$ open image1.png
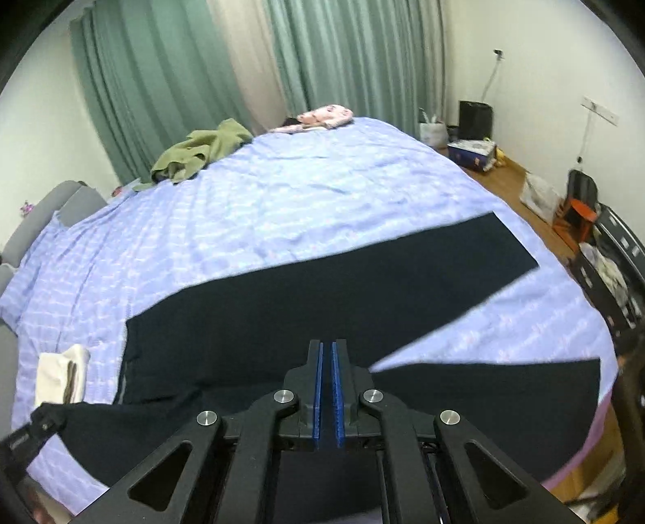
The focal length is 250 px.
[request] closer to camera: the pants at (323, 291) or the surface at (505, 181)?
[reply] The pants at (323, 291) sits closer.
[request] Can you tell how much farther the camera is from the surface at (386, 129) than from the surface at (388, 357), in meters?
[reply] By about 0.770m.
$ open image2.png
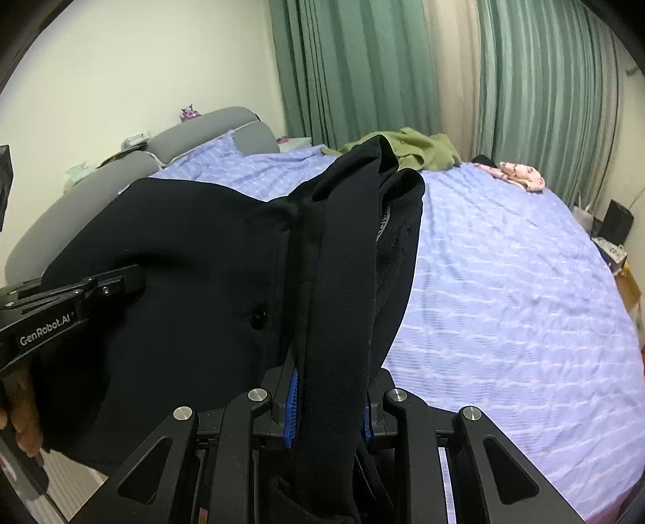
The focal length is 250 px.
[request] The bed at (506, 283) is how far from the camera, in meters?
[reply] I'd estimate 0.515m.
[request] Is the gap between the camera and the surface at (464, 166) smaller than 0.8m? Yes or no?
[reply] No
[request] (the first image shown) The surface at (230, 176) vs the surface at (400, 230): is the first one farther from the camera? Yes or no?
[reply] Yes
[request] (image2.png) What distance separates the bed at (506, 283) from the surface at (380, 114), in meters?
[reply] I'd say 1.914m.
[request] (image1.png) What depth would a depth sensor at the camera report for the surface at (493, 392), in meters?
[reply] The surface at (493, 392) sits about 0.246m away.
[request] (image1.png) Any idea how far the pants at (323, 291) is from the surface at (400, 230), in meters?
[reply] About 0.221m.
